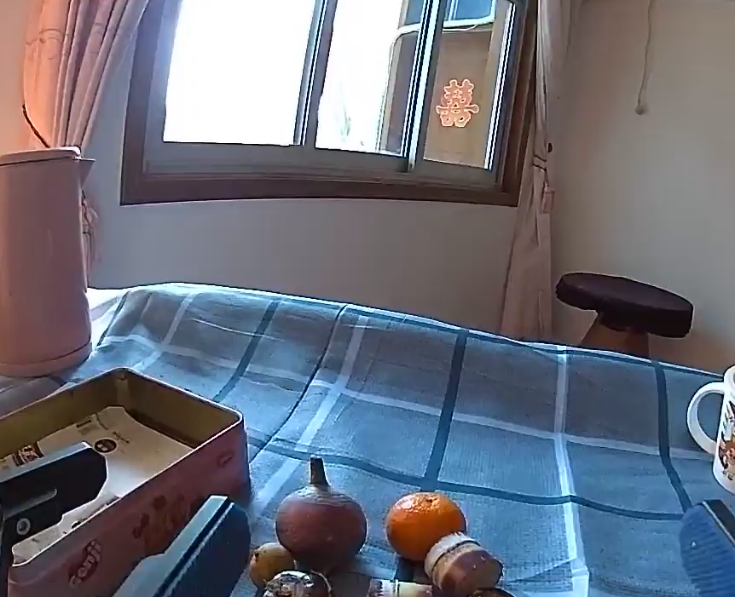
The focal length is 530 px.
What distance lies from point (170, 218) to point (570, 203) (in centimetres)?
198.4

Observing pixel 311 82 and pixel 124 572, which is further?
pixel 311 82

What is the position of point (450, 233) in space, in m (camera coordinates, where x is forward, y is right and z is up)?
(2.155, 0.341, 0.272)

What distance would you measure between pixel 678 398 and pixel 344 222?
4.577ft

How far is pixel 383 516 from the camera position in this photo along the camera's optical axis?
320mm

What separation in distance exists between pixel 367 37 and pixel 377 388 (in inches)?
62.81

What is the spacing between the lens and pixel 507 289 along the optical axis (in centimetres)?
249.9

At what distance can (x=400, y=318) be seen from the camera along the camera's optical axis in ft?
1.788

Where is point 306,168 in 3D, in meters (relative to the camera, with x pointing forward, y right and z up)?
(1.645, -0.204, 0.418)

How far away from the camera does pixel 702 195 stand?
203.5 centimetres

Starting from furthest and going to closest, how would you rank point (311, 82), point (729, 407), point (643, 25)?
1. point (643, 25)
2. point (311, 82)
3. point (729, 407)

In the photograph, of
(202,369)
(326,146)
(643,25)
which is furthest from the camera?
(643,25)

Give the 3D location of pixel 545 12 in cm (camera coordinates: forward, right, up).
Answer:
(204.3, 74.2, 133.7)

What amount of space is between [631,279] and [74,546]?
2450 millimetres

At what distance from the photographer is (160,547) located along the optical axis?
0.882 feet

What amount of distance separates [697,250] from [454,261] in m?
1.154

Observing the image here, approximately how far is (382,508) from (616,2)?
2.799 metres

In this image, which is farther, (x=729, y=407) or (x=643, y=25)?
(x=643, y=25)

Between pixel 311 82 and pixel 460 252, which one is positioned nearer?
pixel 311 82

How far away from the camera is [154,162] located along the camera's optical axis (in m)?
1.265

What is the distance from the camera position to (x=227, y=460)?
32.5cm

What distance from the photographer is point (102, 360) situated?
51.6 centimetres

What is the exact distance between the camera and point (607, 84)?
90.44 inches
